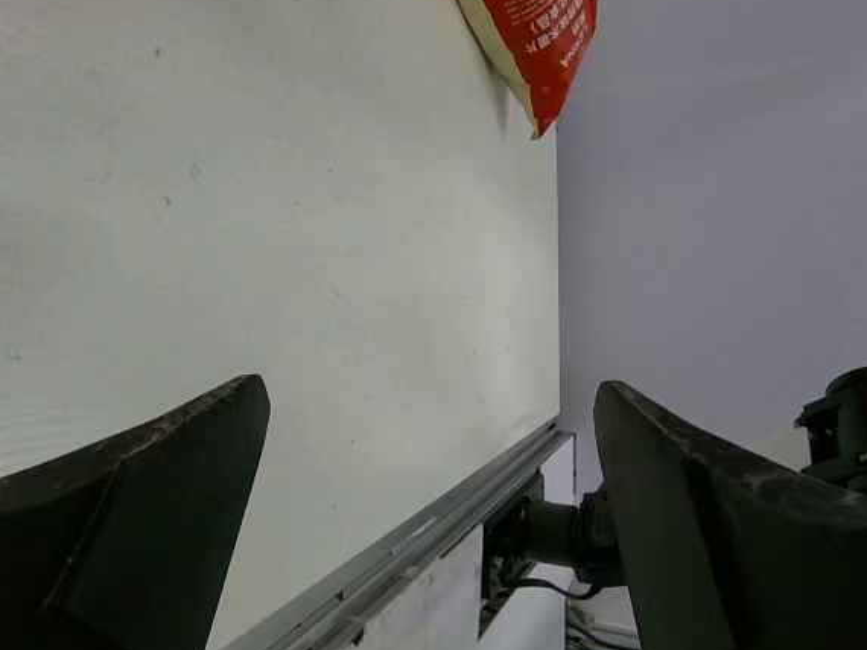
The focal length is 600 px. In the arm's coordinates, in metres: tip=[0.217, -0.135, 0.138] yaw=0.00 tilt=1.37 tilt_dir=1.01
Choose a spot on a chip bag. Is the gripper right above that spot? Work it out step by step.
Chip bag: at (527, 2)
Going straight down, the gripper lands at: (83, 387)
Error right in the image ≈ 0.311 m
Error up in the image ≈ 0.311 m
Image right, in the arm's axes = (cos(yaw), sin(yaw)) = (cos(0.00), sin(0.00)) = (1.000, 0.000)
Image up, in the arm's axes = (-sin(yaw), cos(yaw)) = (0.000, 1.000)
Move = error right × image right + error up × image up = 0.311 × (1.000, 0.000) + 0.311 × (0.000, 1.000) = (0.311, 0.311) m
Target = tip + move = (0.217, -0.135) + (0.311, 0.311) = (0.528, 0.176) m
Distance to move = √(0.311² + 0.311²) = 0.440 m
Lined up (within 0.02 m)? 0.440 ≥ 0.02, so no
